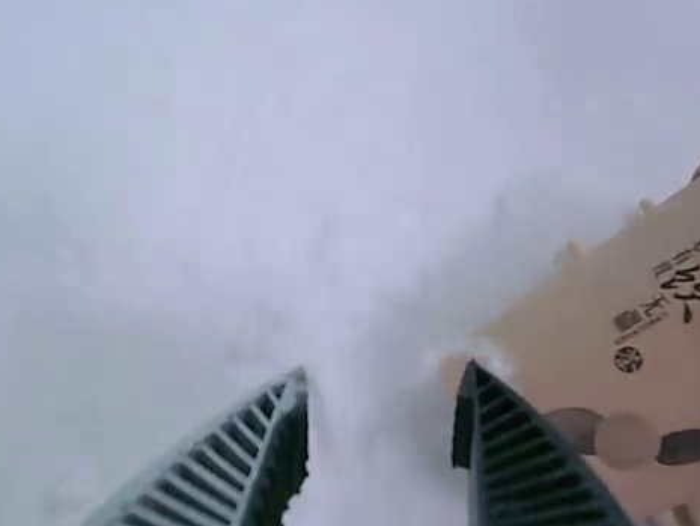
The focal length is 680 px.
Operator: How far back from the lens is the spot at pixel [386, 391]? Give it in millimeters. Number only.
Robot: 189
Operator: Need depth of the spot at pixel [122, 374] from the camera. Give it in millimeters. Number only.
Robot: 192
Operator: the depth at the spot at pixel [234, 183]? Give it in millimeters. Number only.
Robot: 209
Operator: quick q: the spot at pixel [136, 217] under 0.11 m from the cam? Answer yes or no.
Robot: no
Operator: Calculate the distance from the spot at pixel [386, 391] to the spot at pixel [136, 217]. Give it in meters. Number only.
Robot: 0.091
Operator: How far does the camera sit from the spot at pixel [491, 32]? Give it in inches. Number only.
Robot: 8.7
